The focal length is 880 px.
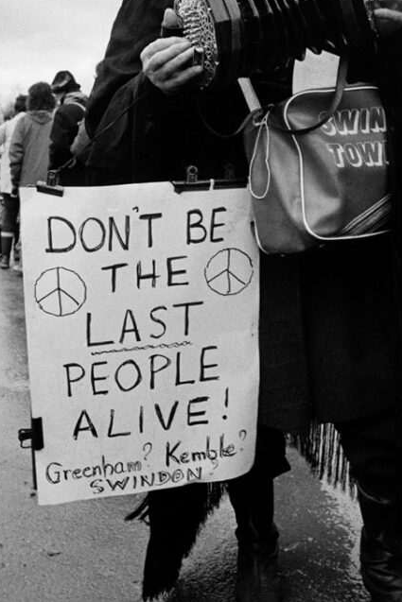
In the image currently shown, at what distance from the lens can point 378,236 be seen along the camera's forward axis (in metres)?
2.17

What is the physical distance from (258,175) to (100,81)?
0.54 meters

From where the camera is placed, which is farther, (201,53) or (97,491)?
(97,491)

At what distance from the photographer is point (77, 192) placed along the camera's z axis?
2113mm

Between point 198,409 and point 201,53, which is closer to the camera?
point 201,53

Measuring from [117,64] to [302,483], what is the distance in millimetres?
1813

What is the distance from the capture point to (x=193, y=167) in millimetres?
2176

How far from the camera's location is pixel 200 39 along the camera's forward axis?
188 centimetres

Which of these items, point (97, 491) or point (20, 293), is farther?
point (20, 293)

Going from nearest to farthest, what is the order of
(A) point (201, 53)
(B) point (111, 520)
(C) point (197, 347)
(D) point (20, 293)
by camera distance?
(A) point (201, 53)
(C) point (197, 347)
(B) point (111, 520)
(D) point (20, 293)

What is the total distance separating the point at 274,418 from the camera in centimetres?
229

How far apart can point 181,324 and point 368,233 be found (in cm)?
53

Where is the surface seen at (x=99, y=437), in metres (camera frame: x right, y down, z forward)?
(-0.25, 0.34, 2.27)

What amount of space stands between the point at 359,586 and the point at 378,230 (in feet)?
3.61

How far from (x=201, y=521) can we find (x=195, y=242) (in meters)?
0.82

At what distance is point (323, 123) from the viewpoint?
202 cm

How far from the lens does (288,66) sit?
7.04 ft

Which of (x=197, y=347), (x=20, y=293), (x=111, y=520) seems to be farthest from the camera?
(x=20, y=293)

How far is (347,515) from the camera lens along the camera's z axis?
3064mm

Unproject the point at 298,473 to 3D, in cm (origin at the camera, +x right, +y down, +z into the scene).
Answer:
(38, 66, 345)

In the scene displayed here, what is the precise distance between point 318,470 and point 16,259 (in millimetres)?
8558

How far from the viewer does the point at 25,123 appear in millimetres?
8206

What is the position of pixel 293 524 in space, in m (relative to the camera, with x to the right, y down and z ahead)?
(0.31, 0.74, 3.02)
